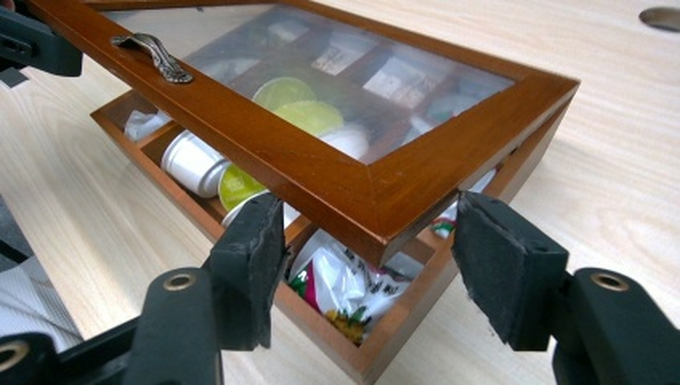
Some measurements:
Prompt: what depth is the spot at pixel (76,28) at
Measure in mm.
Response: Around 172 mm

Prompt: In this picture, how far from the camera is the spot at pixel (406,347), in mm?
Response: Around 179 mm

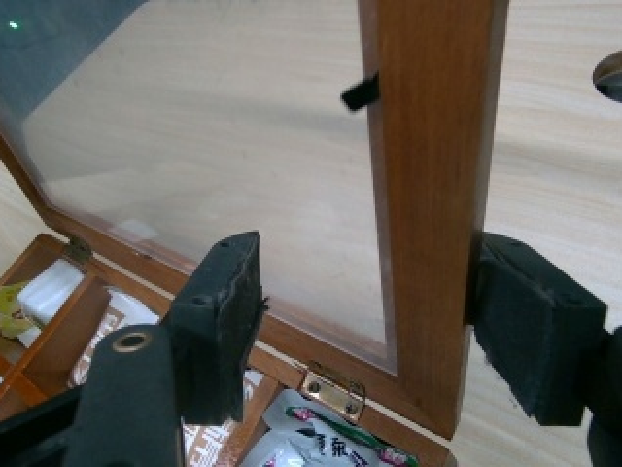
Prompt: what depth is the spot at pixel (366,427) at
Measure in mm.
Response: Around 140 mm

Prompt: In this picture, how far from the camera is the spot at pixel (543,283), in mm?
Response: Around 69 mm

